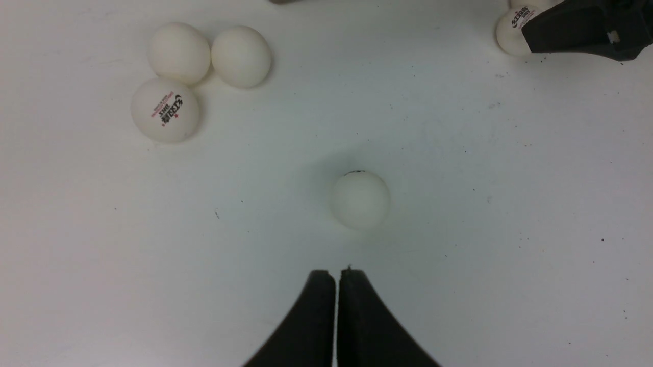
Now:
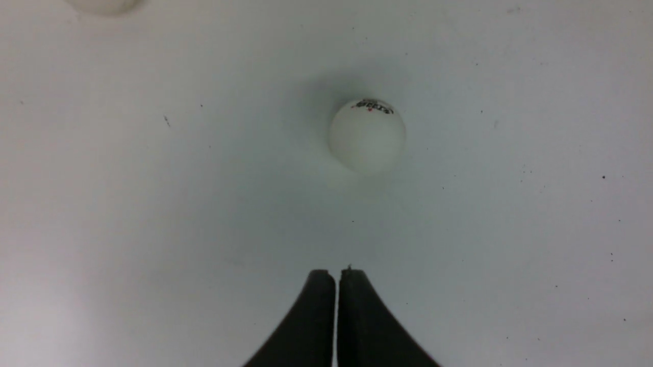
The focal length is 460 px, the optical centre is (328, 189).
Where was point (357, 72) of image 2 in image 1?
[353, 153]
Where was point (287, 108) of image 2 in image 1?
[298, 184]
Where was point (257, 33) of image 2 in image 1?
[273, 132]
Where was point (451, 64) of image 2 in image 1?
[432, 141]
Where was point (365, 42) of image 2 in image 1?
[358, 130]
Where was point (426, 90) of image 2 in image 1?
[412, 162]
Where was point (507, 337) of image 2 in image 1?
out of view
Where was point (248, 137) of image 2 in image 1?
[268, 209]
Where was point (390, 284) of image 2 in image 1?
hidden
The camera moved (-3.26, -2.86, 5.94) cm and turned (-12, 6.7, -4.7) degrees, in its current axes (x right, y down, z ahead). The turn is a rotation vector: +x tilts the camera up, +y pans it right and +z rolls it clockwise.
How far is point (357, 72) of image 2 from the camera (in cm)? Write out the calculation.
Match in image 1: (353, 153)
Lens distortion: small
Corrected for the turn = (353, 153) rotated by (12, -6.7, 4.7) degrees = (306, 53)
Disparity in x = 306 - 357 = -51 px
Pixels from centre = 306 - 328 = -22 px
Depth = (focal length × move right - pixels from centre × move ahead) / disparity = (460 × (-3.26) - (-22) × 5.94) / (-51) = (-1499.6 - (-130.68)) / (-51) = -1368.92 / (-51) = 26.8 cm
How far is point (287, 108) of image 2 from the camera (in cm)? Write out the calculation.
Match in image 1: (298, 184)
Lens distortion: small
Corrected for the turn = (298, 184) rotated by (12, -6.7, 4.7) degrees = (246, 80)
Disparity in x = 246 - 287 = -41 px
Pixels from centre = 246 - 328 = -82 px
Depth = (focal length × move right - pixels from centre × move ahead) / disparity = (460 × (-3.26) - (-82) × 5.94) / (-41) = (-1499.6 - (-487.08)) / (-41) = -1012.52 / (-41) = 24.7 cm
